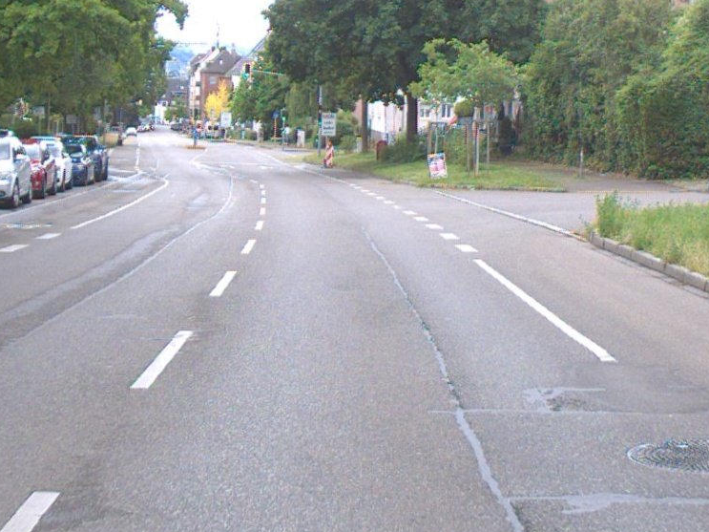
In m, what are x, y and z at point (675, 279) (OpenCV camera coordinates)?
(3.70, 0.15, 17.75)

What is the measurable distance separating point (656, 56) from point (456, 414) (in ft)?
143

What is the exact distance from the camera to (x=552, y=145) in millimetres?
63755

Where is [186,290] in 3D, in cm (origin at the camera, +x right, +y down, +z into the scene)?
(-177, 24, 1636)

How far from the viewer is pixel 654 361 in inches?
441

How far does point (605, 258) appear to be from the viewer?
68.7ft

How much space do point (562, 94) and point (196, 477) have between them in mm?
54828

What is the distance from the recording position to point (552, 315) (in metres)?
14.3

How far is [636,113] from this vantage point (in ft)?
160

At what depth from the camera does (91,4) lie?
5510 centimetres

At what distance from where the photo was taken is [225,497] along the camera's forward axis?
6.80 metres

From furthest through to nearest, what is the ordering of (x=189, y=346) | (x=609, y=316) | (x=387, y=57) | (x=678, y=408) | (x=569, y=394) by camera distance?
(x=387, y=57) → (x=609, y=316) → (x=189, y=346) → (x=569, y=394) → (x=678, y=408)

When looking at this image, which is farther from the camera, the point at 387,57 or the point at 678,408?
the point at 387,57

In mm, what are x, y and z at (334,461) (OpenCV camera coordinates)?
(-97, 899, 7568)

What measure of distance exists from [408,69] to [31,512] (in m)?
69.2

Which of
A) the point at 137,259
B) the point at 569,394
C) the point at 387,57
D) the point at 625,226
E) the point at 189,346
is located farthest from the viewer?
the point at 387,57

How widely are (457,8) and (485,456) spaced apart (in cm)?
6609

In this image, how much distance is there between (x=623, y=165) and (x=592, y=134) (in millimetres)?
3873

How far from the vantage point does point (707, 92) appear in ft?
155

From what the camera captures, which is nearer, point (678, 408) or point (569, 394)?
point (678, 408)

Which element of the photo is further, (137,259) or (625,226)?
(625,226)

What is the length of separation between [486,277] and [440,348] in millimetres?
6189

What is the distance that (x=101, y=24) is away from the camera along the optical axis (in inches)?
2212
